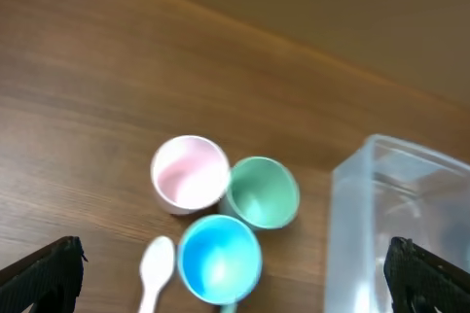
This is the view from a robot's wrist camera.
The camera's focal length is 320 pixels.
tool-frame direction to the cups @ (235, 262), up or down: down
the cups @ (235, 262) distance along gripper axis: 162 mm
